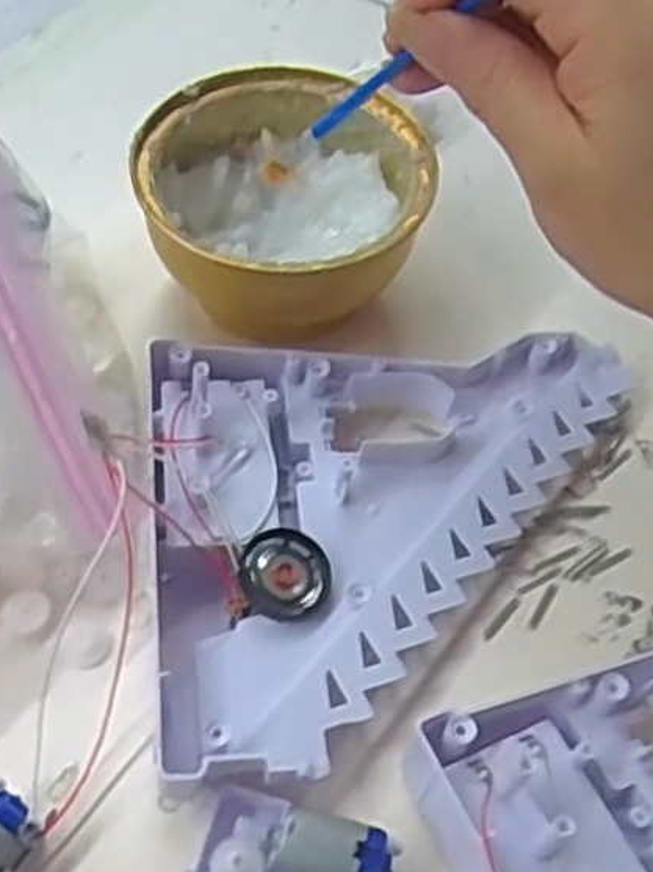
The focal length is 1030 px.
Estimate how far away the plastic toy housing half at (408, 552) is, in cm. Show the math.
Edge pixels: (150, 402), (627, 402)
Real size ~ 14.2 cm
Size in pixels = 627 - 150 = 477 px
Depth = focal length * real size / size in pixels = 1030 * 14.2 / 477 = 30.7 cm
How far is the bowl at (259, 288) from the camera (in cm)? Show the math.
Edge pixels: (130, 181), (439, 181)
Real size ~ 10.9 cm
Size in pixels = 439 - 130 = 309 px
Depth = focal length * real size / size in pixels = 1030 * 10.9 / 309 = 36.3 cm
